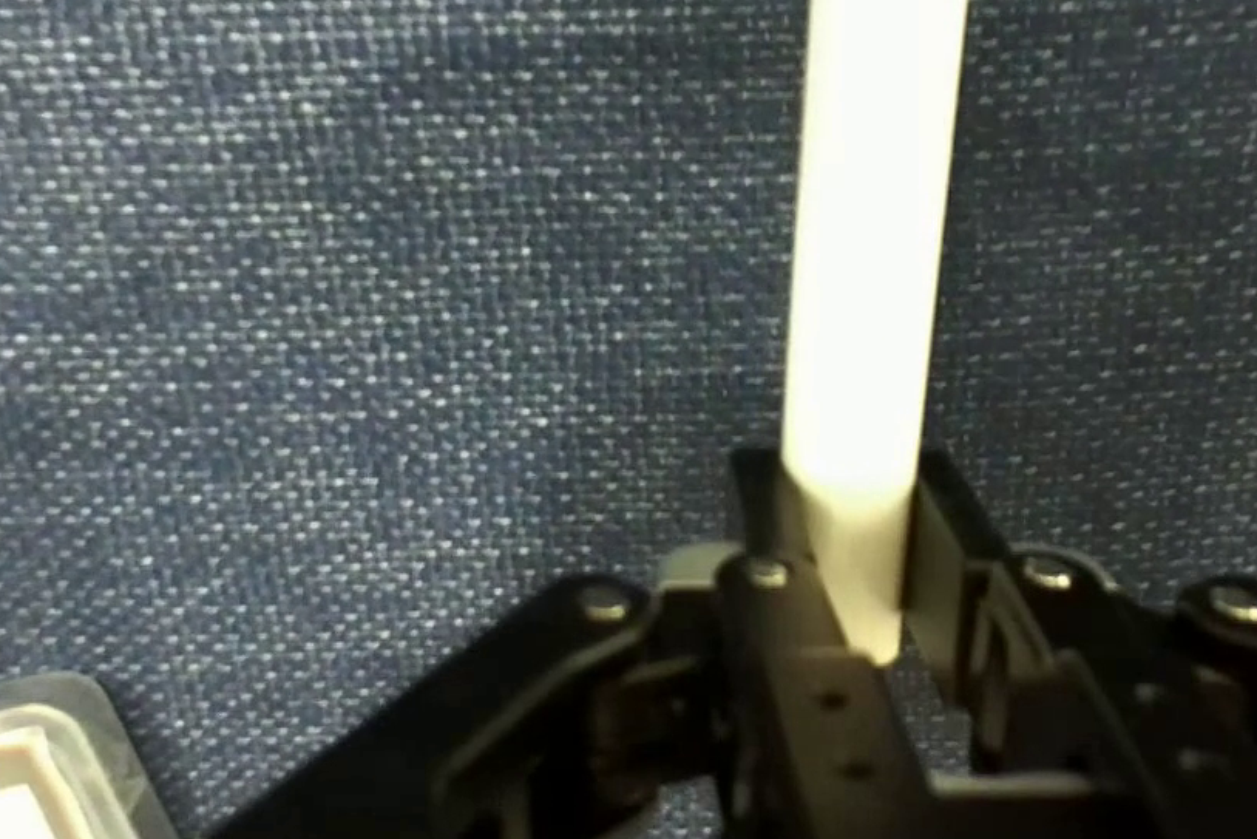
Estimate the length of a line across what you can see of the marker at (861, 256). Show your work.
Physical size ≈ 1.9 cm
Opposite edges: (792, 250), (940, 263)
Size in the image = sqrt((940 - 792)^2 + (263 - 250)^2) = 149 px
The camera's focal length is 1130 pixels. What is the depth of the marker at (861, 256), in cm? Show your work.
Depth = focal length * physical size / size in the image = 1130 * 1.9 / 149 = 14.4 cm
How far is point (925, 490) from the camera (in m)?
0.153
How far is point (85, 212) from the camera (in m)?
0.197
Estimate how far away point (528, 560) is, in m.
0.226
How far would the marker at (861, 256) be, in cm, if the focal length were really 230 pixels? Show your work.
Depth = focal length * physical size / size in the image = 230 * 1.9 / 149 = 2.9 cm
